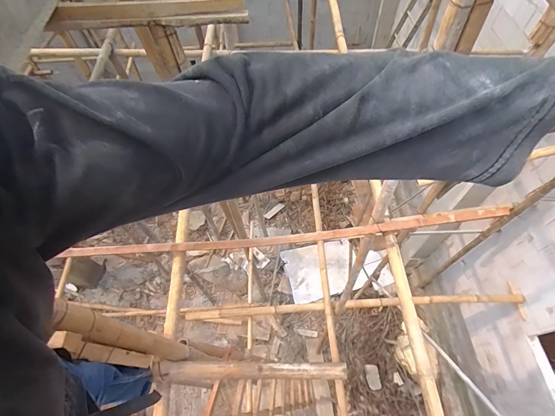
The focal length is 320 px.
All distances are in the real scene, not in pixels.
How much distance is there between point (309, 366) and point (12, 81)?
4.333 ft

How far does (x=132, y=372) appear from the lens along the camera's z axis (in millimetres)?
944

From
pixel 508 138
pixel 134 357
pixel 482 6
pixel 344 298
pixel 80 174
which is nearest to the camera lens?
pixel 80 174

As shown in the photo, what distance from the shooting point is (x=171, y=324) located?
1.369 meters

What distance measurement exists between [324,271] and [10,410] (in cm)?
279.1

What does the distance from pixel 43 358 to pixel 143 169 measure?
195 millimetres

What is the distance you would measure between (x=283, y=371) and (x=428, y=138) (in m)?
1.234

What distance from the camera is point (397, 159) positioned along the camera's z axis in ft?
0.772

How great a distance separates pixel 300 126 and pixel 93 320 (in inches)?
28.85

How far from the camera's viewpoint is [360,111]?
21.2 centimetres

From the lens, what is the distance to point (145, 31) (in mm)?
1296

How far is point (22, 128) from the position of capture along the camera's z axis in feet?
0.525

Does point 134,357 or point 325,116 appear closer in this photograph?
point 325,116

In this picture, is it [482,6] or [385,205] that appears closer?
[482,6]

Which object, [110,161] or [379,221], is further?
[379,221]

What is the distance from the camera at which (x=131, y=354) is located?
36.33 inches

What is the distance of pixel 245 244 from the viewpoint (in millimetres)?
1444

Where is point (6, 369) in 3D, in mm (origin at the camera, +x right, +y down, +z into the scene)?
(-172, 102, 204)

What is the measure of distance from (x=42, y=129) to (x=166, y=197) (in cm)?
7.7

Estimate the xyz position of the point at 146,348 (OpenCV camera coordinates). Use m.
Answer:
(-0.405, 0.437, 1.001)

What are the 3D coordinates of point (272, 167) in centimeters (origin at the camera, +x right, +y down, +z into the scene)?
(-0.4, -2.8, 22.5)

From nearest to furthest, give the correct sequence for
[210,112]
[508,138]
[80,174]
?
1. [80,174]
2. [210,112]
3. [508,138]

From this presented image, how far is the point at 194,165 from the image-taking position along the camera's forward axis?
202 millimetres
